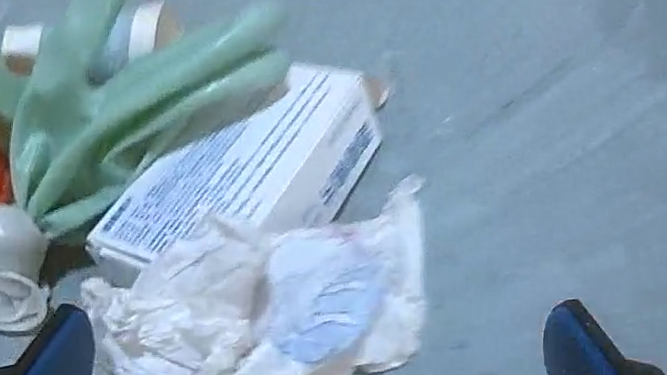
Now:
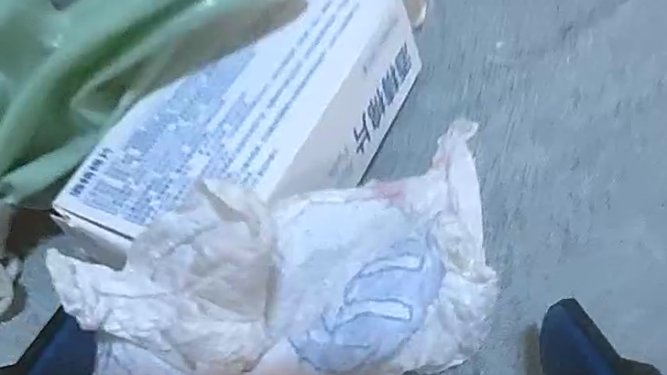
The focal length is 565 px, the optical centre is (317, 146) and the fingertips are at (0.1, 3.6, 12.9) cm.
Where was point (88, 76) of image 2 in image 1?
[116, 141]
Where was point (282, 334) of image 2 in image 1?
[265, 335]
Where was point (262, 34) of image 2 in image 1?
[253, 111]
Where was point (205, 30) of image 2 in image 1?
[209, 108]
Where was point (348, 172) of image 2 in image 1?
[318, 217]
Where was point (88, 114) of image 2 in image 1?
[115, 169]
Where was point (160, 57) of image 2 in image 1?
[173, 128]
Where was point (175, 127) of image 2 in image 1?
[184, 182]
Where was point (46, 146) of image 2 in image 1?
[80, 193]
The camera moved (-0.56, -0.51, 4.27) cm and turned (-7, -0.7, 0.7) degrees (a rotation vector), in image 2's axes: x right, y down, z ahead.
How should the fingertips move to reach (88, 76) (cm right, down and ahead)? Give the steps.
Same point in image 1: (116, 141)
Lens distortion: too large to triangulate
Depth ≈ 13.5 cm
Right of the camera ≈ -5.8 cm
Down from the camera ≈ -1.8 cm
Offset = (right, down, depth) - fingertips = (-5.8, -1.8, 13.5) - (0.1, 3.6, 12.9) = (-5.9, -5.4, 0.6) cm
Between the fingers? no
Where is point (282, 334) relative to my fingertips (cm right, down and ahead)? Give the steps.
Same point in image 1: (265, 335)
Lens distortion: small
Corrected for the turn = (265, 335) rotated by (7, 0.7, -0.7) degrees = (275, 261)
Shift in y = 261 - 334 = -73 px
Pixels from centre = 261 - 146 = 115 px
Depth = (focal length · move down - pixels from centre · move ahead) / shift = (565 · (-0.51) - 115 · 4.27) / (-73) = (-288.15 - 491.05) / (-73) = -779.2 / (-73) = 10.7 cm
Right of the camera = (x - centre x) · depth / focal length = (282 - 317) · 10.7 / 565 = -0.7 cm
Down from the camera = (y - centre y) · depth / focal length = (334 - 146) · 10.7 / 565 = 3.6 cm
Offset = (right, down, depth) - fingertips = (-0.7, 3.6, 10.7) - (0.1, 3.6, 12.9) = (-0.8, 0.0, -2.2) cm
Between the fingers? yes
